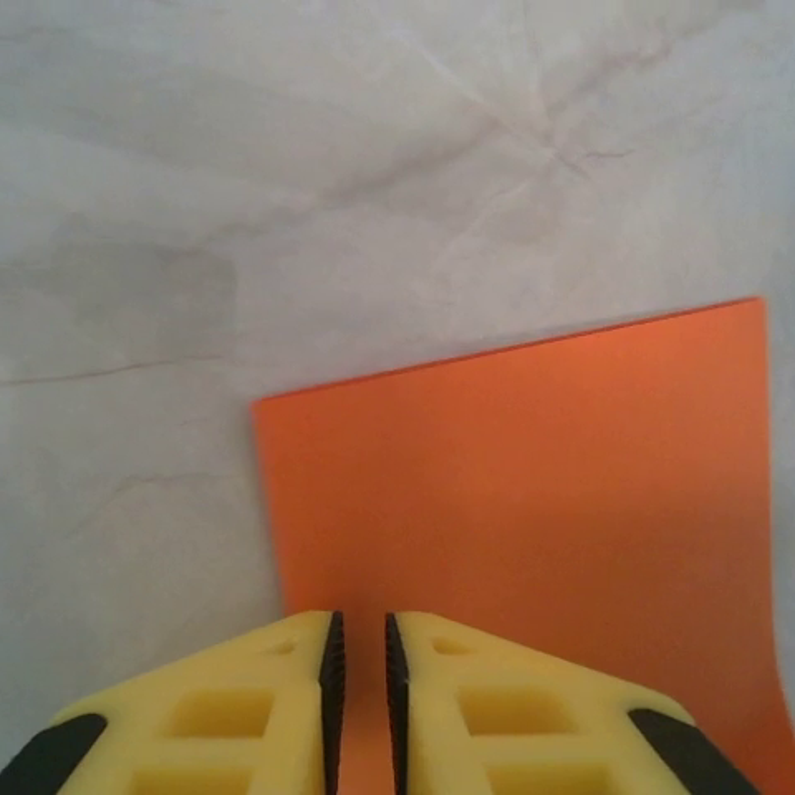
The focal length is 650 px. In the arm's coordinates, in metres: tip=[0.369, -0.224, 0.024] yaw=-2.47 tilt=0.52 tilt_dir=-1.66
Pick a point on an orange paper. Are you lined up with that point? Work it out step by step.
Orange paper: pixel (534, 497)
Where the gripper would land: (355, 636)
Offset right in the picture ≈ 0.030 m
Offset up in the picture ≈ 0.018 m
Picture right, in the arm's axes = (cos(yaw), sin(yaw)) = (cos(-2.47), sin(-2.47)) = (-0.783, -0.622)
Picture up, in the arm's axes = (-sin(yaw), cos(yaw)) = (0.622, -0.783)
Move = offset right × picture right + offset up × picture up = 0.030 × (-0.783, -0.622) + 0.018 × (0.622, -0.783) = (-0.012, -0.033) m
New position = tip + move = (0.369, -0.224) + (-0.012, -0.033) = (0.357, -0.257) m
Distance to move = √((-0.012)² + (-0.033)²) = 0.035 m
Lined up (within 0.02 m)? 0.035 ≥ 0.02, so no
